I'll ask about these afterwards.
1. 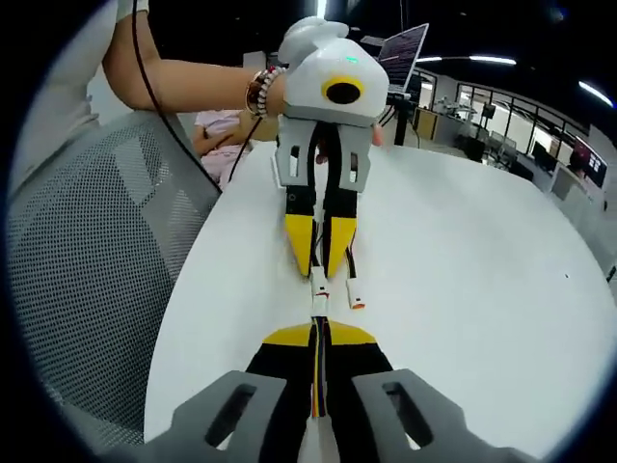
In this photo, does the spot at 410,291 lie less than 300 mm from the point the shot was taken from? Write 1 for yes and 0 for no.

1

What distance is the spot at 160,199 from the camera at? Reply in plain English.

The spot at 160,199 sits 193 mm from the camera.

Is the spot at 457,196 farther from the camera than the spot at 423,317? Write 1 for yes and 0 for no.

1

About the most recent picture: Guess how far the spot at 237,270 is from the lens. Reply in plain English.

The distance between the lens and the spot at 237,270 is 174 mm.

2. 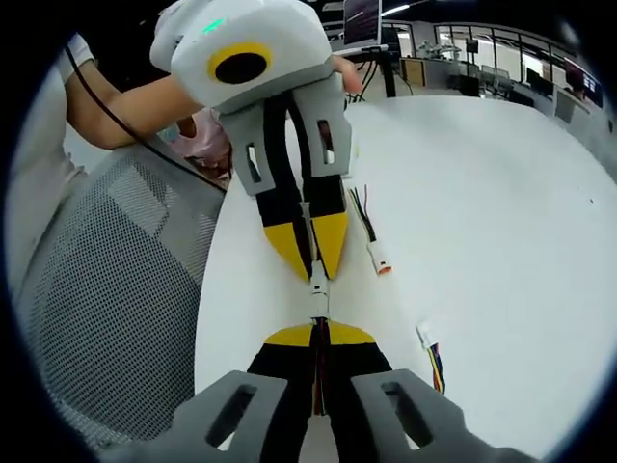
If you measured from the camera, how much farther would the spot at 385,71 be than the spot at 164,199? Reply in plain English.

Along the viewing axis, the spot at 385,71 lies beyond the spot at 164,199 by 276 mm.

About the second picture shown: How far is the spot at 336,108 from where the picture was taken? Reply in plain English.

The camera sees the spot at 336,108 at a depth of 100 mm.

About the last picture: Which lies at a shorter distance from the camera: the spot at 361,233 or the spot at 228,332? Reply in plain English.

Comparing the spot at 361,233 and the spot at 228,332, the smaller distance from the camera belongs to the spot at 228,332.

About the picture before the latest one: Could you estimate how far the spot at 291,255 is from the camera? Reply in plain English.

In camera coordinates, the spot at 291,255 has a depth of 189 mm.

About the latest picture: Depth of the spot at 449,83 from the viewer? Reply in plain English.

From the look of it, the spot at 449,83 is 2787 mm from the camera.

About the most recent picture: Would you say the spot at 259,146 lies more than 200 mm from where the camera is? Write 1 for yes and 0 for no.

0

